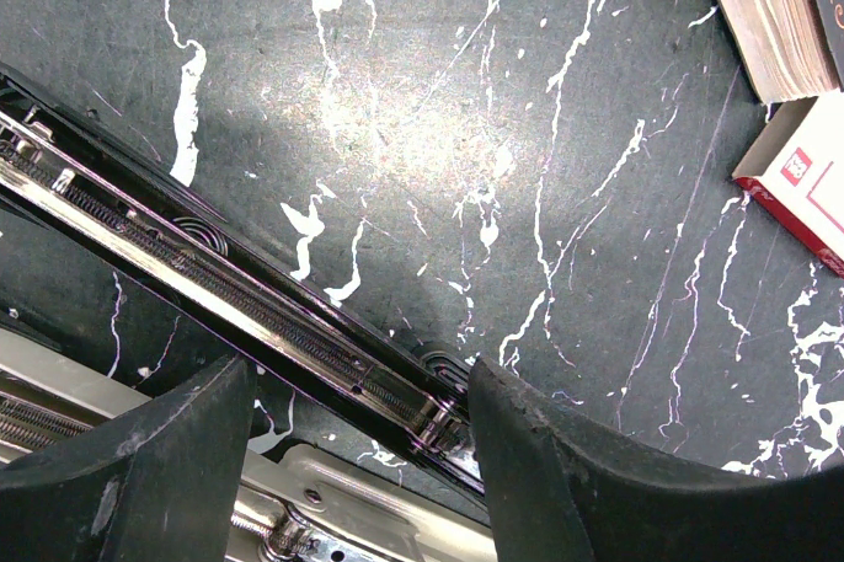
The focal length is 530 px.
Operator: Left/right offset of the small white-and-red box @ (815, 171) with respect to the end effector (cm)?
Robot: 14.8 cm right
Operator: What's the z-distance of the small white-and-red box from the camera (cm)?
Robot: 17.0 cm
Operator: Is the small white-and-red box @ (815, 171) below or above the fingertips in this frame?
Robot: above
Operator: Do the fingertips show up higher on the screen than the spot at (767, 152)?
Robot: no
